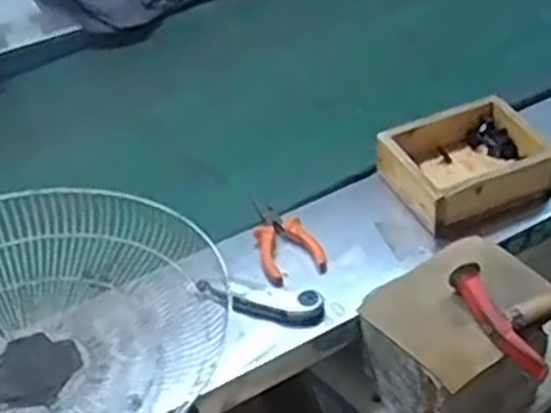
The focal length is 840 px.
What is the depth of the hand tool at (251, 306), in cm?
92.5
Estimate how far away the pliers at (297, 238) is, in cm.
99.2
